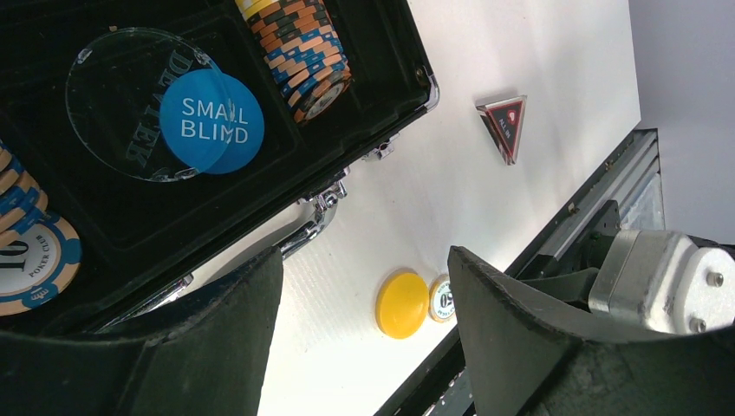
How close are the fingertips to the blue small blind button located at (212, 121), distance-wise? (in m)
Distance is 0.097 m.
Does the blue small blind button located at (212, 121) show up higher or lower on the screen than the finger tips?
The blue small blind button located at (212, 121) is higher in the image.
